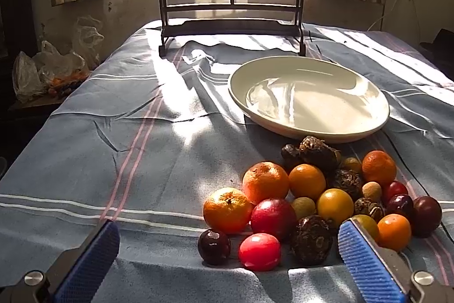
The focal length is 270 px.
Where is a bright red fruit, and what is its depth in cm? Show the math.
Location: (258, 251)
Edges: (238, 252), (280, 252)
Apparent size = 280 - 238 = 42 px
Real size ≈ 3.2 cm
Distance from the camera = focal length * real size / apparent size = 270 * 3.2 / 42 = 20.6 cm
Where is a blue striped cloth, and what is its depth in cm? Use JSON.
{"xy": [154, 133], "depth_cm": 35.8}
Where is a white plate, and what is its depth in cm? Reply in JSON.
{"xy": [297, 97], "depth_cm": 42.5}
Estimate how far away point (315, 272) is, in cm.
18.5
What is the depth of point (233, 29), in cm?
64.5
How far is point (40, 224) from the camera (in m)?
0.223
